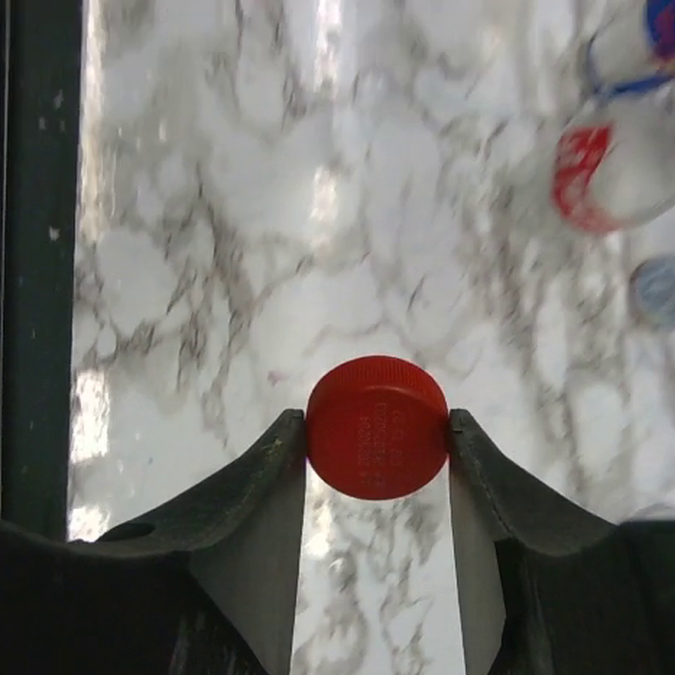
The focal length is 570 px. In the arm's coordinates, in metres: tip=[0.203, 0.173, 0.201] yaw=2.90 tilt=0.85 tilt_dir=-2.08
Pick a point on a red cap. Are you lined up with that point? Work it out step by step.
Red cap: pixel (377, 415)
Where the gripper would land, going straight down: (379, 424)
Offset right in the image ≈ -0.002 m
Offset up in the image ≈ 0.004 m
Image right, in the arm's axes = (cos(yaw), sin(yaw)) = (cos(2.90), sin(2.90)) = (-0.971, 0.239)
Image up, in the arm's axes = (-sin(yaw), cos(yaw)) = (-0.239, -0.971)
Move = offset right × image right + offset up × image up = -0.002 × (-0.971, 0.239) + 0.004 × (-0.239, -0.971) = (0.001, -0.004) m
Goal = tip + move = (0.203, 0.173) + (0.001, -0.004) = (0.204, 0.169) m
Distance to move = √(0.001² + (-0.004)²) = 0.004 m
Lined up (within 0.02 m)? 0.004 < 0.02, so yes
